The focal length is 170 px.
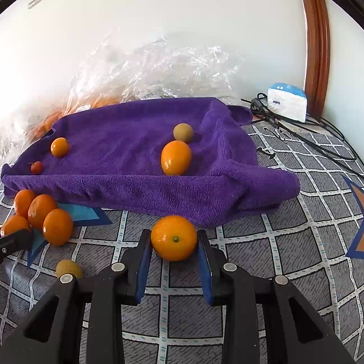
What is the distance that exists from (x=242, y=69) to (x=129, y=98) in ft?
0.997

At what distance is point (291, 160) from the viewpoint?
0.628 feet

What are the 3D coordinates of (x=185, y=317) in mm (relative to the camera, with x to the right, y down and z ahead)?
(3, 89, 88)

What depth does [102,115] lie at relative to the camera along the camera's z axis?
29.7 centimetres

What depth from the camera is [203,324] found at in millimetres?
84

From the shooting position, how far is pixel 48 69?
0.327 meters

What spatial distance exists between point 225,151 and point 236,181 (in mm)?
43

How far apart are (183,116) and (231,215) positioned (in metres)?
0.203

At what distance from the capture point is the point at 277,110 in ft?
0.990

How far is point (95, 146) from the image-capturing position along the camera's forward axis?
24.1 cm

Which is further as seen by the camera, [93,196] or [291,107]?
[291,107]

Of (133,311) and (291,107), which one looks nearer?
(133,311)

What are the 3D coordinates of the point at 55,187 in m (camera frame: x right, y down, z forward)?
(-0.137, 0.004, 0.150)

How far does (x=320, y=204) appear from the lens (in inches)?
5.40

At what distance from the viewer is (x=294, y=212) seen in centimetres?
13.3

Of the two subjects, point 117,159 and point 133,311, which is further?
point 117,159

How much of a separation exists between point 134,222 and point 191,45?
1.395ft
